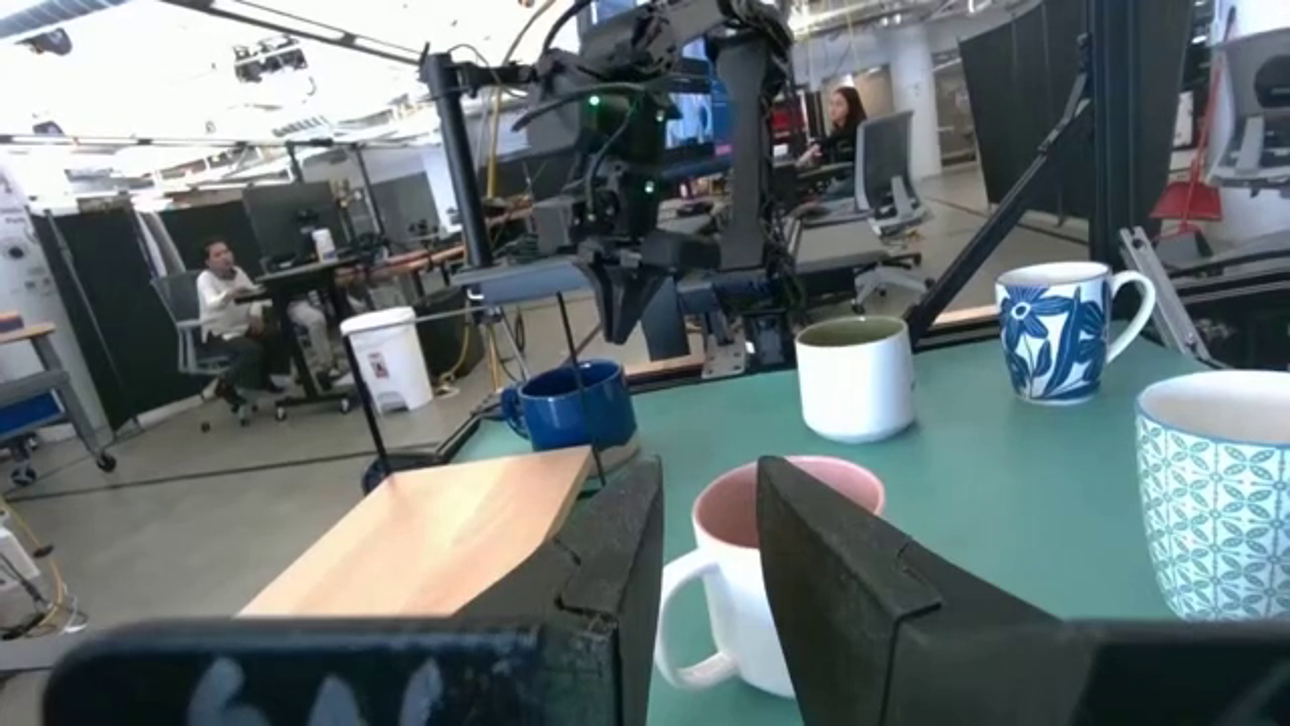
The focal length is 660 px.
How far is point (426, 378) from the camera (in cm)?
423.2
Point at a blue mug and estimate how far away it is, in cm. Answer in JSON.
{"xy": [545, 404], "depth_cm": 59.7}
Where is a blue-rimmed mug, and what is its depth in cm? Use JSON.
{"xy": [1055, 295], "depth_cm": 51.2}
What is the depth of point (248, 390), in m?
4.681
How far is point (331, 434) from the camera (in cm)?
397.0
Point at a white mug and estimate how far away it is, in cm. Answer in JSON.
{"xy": [853, 349], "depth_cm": 53.7}
